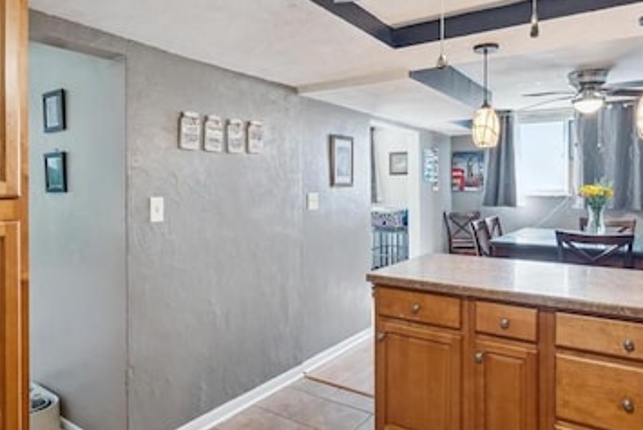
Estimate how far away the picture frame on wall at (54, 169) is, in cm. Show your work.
Endpoints: (55, 151), (57, 193)
Actual span ≈ 22.8 cm
Span in the image = sqrt((57 - 55)^2 + (193 - 151)^2) = 42 px
Focal length ≈ 480 px
Distance from the camera = focal length * actual span / span in the image = 480 * 22.8 / 42 = 260.6 cm
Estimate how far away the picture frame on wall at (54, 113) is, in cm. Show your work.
Endpoints: (54, 89), (55, 132)
Actual span ≈ 23.2 cm
Span in the image = sqrt((55 - 54)^2 + (132 - 89)^2) = 43 px
Distance from the camera = focal length * actual span / span in the image = 480 * 23.2 / 43 = 259.0 cm
